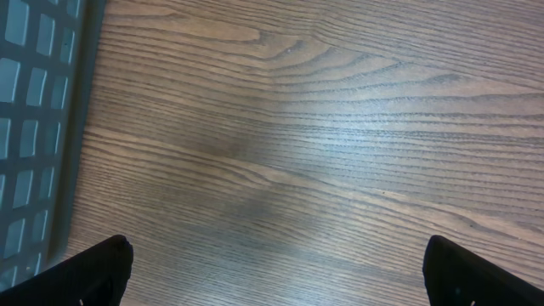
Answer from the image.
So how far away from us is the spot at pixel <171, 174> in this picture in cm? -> 26.3 centimeters or so.
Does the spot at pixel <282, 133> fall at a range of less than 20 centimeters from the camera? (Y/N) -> N
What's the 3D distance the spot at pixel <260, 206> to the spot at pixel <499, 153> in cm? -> The distance is about 22.6 centimeters.
